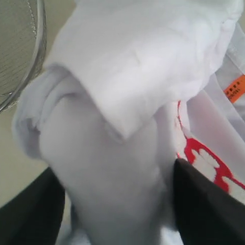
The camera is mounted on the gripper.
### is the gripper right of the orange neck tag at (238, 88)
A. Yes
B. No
B

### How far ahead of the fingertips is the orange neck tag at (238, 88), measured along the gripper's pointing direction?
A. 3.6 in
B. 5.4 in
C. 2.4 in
B

